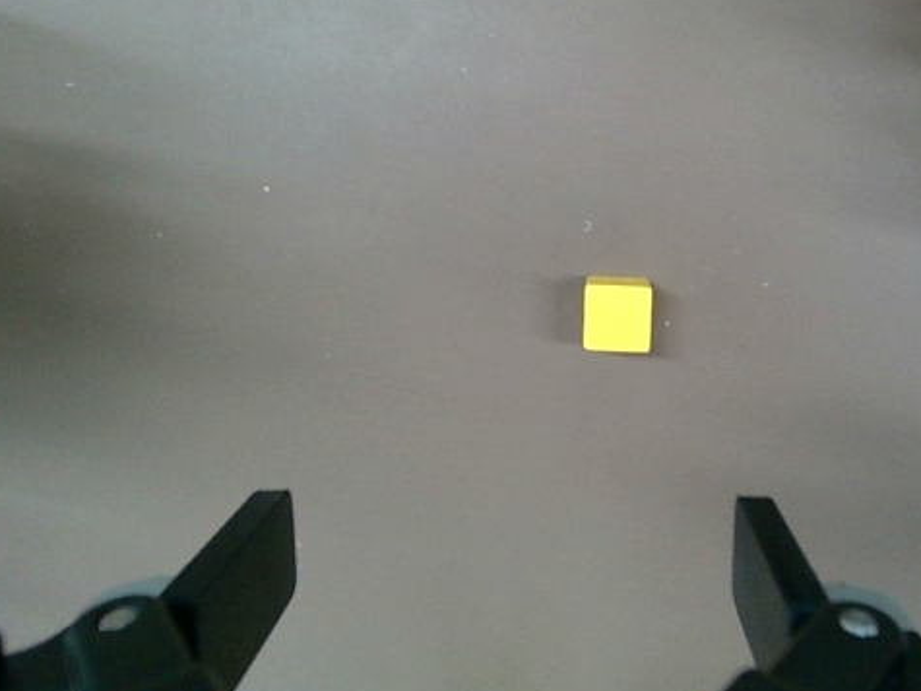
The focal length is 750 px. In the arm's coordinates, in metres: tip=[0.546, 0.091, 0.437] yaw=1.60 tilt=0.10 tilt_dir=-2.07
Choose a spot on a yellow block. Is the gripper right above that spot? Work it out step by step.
Yellow block: pixel (615, 301)
Spot straight below the gripper: (599, 281)
Error right in the image ≈ 0.014 m
Error up in the image ≈ -0.013 m
Image right, in the arm's axes = (cos(yaw), sin(yaw)) = (cos(1.60), sin(1.60)) = (-0.029, 1.000)
Image up, in the arm's axes = (-sin(yaw), cos(yaw)) = (-1.000, -0.029)
Move = error right × image right + error up × image up = 0.014 × (-0.029, 1.000) + (-0.013) × (-1.000, -0.029) = (0.013, 0.014) m
Goal = tip + move = (0.546, 0.091) + (0.013, 0.014) = (0.559, 0.105) m
Distance to move = √(0.013² + 0.014²) = 0.019 m
Lined up (within 0.02 m)? 0.019 < 0.02, so yes
